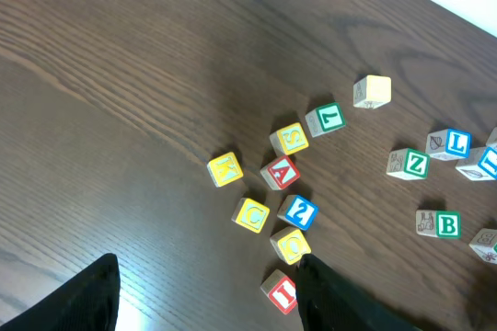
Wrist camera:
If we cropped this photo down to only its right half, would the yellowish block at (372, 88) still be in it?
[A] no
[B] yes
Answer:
[B] yes
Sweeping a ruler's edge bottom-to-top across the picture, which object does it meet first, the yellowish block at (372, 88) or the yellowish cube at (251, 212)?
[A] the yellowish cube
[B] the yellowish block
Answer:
[A] the yellowish cube
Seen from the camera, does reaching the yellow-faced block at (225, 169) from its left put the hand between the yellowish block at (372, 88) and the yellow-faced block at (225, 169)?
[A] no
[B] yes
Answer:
[A] no
